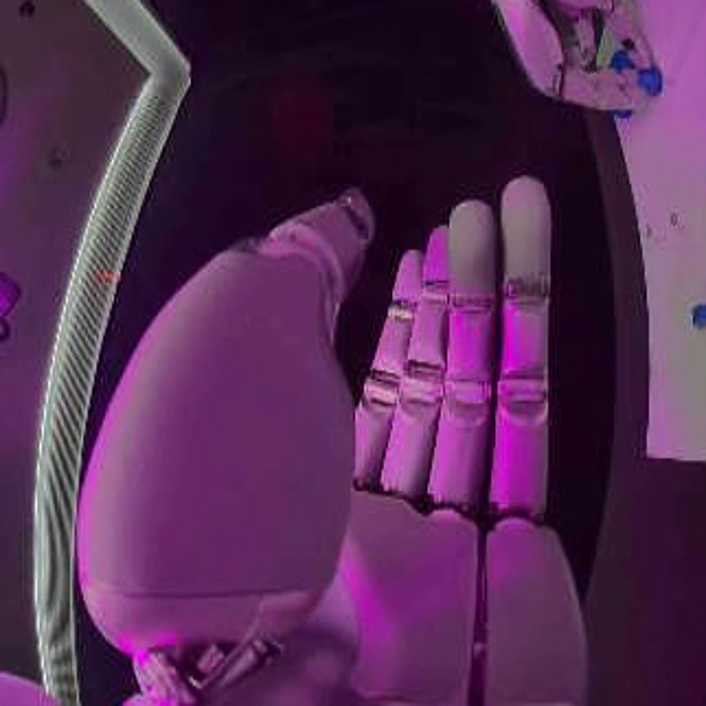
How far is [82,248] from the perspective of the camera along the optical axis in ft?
3.074

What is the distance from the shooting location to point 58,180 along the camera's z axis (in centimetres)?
76.2

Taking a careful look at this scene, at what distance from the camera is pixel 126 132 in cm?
101.6

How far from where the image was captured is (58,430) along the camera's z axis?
88.6 cm
